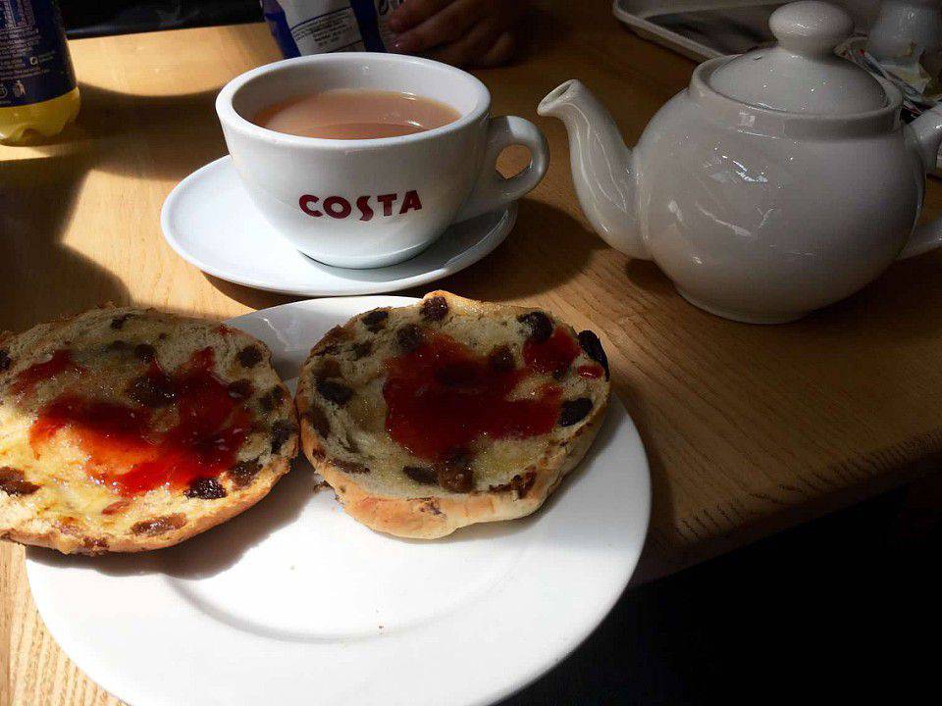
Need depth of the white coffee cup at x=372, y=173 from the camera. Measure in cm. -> 42.6 centimetres from the camera.
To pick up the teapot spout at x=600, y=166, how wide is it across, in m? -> 0.027 metres wide.
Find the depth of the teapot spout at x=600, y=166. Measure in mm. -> 453 millimetres, roughly.
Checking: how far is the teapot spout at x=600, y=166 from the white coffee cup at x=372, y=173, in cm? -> Straight line: 9.8 centimetres.
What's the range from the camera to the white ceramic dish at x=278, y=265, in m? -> It's roughly 0.467 metres from the lens.
